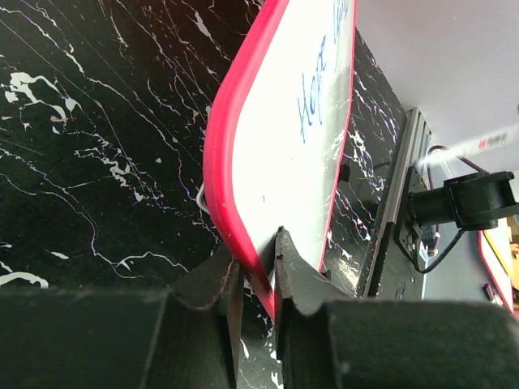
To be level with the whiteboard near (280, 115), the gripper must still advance 25 mm.
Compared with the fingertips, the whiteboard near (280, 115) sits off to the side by 10 mm right.
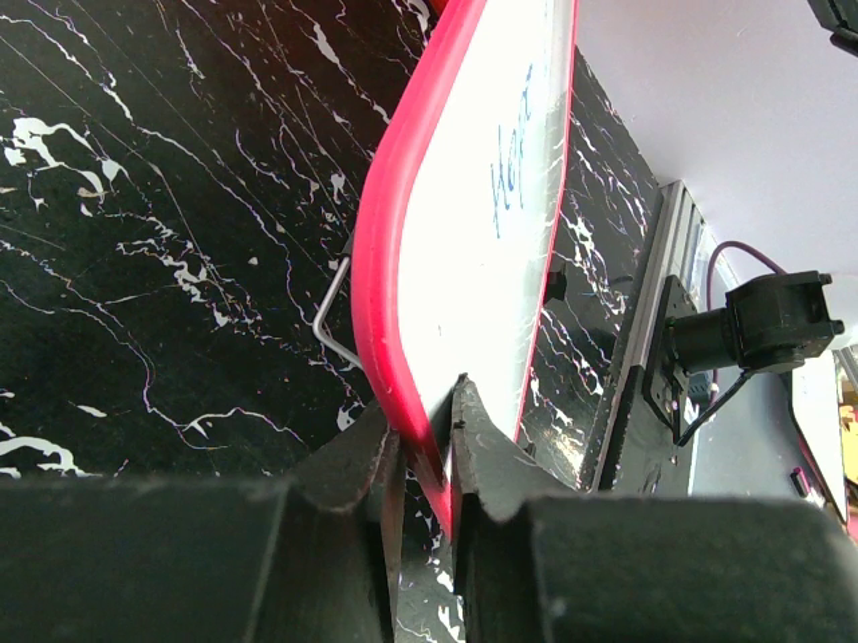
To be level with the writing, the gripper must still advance 71 mm.
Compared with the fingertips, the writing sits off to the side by 27 mm right.
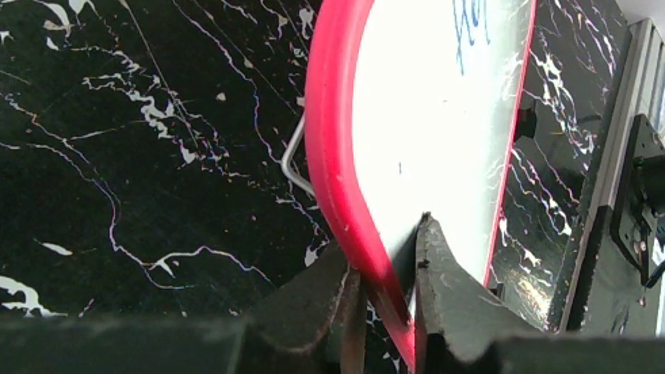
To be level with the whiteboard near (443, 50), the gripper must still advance 38 mm.
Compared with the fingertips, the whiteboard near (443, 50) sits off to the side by 16 mm right.
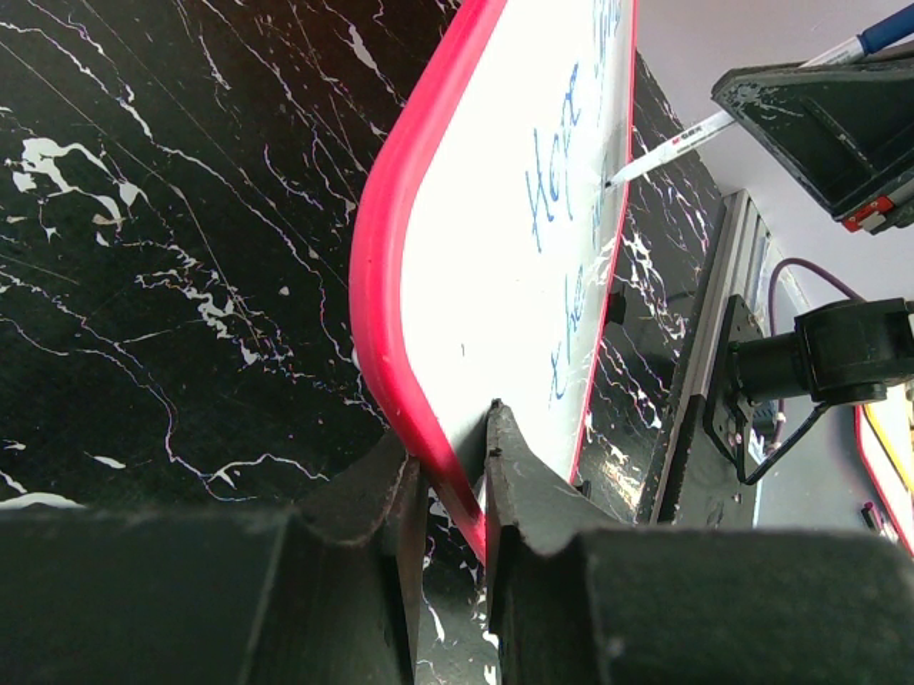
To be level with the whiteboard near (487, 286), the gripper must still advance 12 mm.
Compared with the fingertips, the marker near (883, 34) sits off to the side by 182 mm right.
